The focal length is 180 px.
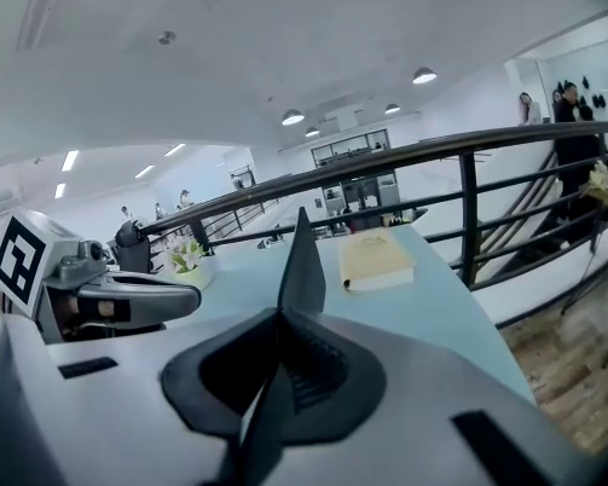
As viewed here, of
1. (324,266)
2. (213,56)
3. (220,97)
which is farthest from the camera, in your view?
(220,97)

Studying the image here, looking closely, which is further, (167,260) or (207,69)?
(207,69)

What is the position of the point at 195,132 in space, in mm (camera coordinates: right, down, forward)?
(-1923, -1952, 2510)

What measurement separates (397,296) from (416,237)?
0.262 m

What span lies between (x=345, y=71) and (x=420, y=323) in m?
5.520

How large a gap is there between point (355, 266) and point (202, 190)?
5.934 metres

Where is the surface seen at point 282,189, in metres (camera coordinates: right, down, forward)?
(-0.089, -0.226, 0.736)

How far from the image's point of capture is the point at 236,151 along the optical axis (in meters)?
4.801

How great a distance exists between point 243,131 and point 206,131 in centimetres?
137.2

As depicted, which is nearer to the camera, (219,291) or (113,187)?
(219,291)

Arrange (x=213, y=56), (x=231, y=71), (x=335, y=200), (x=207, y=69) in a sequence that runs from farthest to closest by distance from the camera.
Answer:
(x=335, y=200) > (x=231, y=71) > (x=207, y=69) > (x=213, y=56)

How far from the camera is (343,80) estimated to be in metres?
3.828

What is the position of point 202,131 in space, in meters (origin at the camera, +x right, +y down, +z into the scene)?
(-1.872, -2.064, 2.658)

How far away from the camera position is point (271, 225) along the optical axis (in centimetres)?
476.2

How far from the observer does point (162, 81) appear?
1553 millimetres

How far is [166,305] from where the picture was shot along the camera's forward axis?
125 mm

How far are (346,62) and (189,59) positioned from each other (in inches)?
136.74

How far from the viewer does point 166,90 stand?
5.510 feet

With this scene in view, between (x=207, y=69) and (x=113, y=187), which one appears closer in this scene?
(x=207, y=69)

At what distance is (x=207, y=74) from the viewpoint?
7.196ft

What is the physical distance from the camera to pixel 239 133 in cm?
375.9

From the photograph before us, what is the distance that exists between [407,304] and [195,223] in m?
1.066

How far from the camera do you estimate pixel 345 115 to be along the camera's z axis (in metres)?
5.012
